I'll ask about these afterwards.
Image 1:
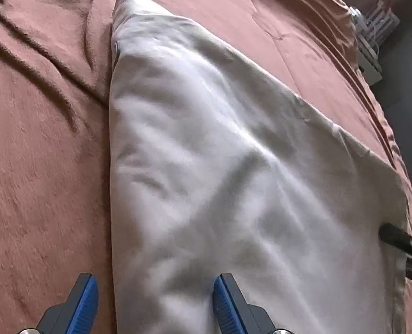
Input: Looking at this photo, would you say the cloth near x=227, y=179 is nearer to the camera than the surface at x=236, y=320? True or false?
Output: False.
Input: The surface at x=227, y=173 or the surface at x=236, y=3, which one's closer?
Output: The surface at x=227, y=173.
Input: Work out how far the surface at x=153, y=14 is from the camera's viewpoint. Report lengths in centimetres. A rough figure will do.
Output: 19 centimetres.
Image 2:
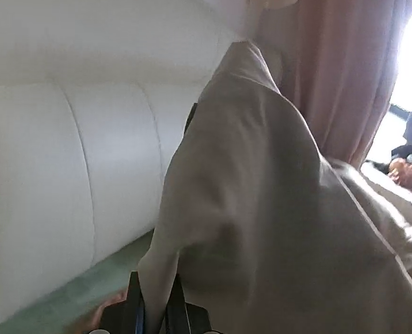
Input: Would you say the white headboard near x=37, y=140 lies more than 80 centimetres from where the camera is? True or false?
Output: False.
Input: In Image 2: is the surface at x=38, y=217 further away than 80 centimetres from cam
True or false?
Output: False.
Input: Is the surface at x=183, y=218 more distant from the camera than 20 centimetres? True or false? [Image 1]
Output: False.
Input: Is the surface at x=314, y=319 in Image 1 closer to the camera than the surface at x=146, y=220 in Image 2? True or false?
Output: True.
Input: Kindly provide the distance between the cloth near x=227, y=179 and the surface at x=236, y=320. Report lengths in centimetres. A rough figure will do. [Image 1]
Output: 7 centimetres.
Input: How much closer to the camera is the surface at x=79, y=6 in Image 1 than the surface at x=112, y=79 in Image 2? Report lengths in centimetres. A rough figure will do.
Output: 30 centimetres.
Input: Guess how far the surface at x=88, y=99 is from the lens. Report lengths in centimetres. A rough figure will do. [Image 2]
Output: 44 centimetres.
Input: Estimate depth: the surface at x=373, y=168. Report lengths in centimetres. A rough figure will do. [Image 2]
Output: 182 centimetres.
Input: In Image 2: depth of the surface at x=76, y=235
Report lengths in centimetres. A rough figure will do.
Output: 42 centimetres.
